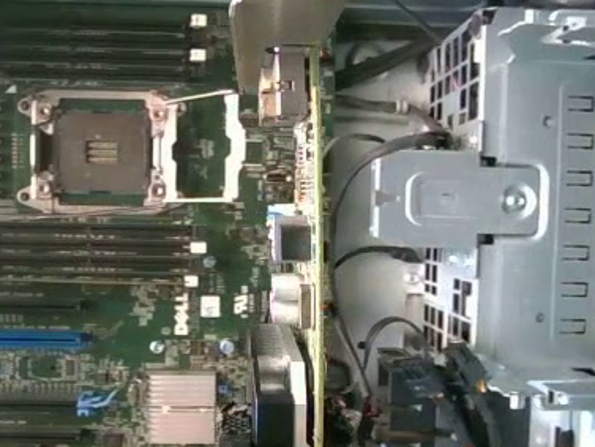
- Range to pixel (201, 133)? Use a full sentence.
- The camera sees pixel (201, 133) at a depth of 386 millimetres.
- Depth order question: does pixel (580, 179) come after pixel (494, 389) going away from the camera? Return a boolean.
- True
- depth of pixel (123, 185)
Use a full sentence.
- Pixel (123, 185) is at a depth of 378 millimetres.
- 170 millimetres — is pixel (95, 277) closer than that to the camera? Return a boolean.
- False
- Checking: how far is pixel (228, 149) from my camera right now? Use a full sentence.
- Pixel (228, 149) is at a depth of 387 millimetres.
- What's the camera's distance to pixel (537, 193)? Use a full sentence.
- Along the camera's viewing axis, pixel (537, 193) is 323 millimetres out.
